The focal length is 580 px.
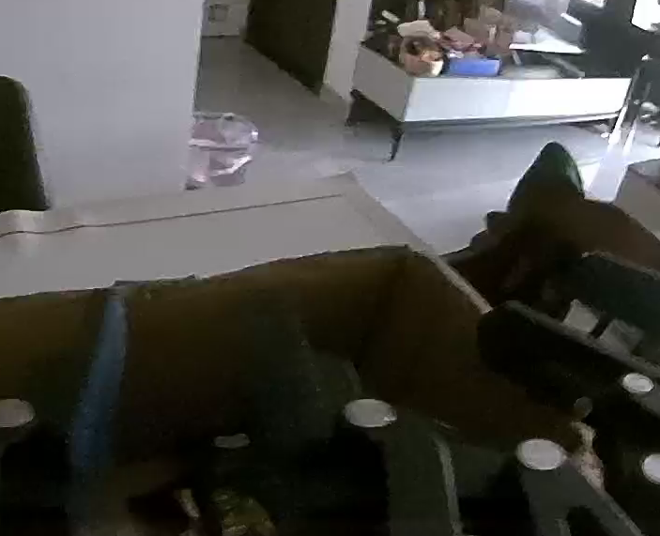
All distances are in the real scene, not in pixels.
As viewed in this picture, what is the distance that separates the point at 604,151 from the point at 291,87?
1.946 metres

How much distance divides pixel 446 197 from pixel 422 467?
223.9 centimetres

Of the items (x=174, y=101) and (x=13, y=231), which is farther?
(x=174, y=101)

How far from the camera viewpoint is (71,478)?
0.072 m

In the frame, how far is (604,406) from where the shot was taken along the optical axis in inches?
4.39

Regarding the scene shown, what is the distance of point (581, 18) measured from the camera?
10.106 ft

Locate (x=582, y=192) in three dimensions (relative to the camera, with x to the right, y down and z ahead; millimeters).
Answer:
(298, -73, 626)

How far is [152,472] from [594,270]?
251 millimetres

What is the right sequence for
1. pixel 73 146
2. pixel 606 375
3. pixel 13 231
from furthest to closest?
pixel 73 146
pixel 13 231
pixel 606 375

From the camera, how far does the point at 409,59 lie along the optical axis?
2147 millimetres

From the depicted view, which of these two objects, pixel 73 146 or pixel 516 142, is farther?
pixel 516 142

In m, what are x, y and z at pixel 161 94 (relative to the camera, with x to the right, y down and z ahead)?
(-0.400, -0.415, 1.295)

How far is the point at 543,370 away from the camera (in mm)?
130

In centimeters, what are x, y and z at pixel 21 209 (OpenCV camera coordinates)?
(-28.6, -4.8, 48.1)

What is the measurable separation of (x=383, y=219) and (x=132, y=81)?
2.905 ft

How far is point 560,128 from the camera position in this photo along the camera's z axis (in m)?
3.177

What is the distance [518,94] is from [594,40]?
1.185 metres

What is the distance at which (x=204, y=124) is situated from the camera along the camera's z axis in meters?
1.760

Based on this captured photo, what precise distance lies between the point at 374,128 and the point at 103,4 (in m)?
1.644

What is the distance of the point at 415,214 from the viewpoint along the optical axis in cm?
209.8

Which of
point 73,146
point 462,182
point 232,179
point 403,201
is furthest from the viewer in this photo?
point 462,182

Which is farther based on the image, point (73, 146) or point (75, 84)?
point (73, 146)

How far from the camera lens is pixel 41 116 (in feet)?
3.790
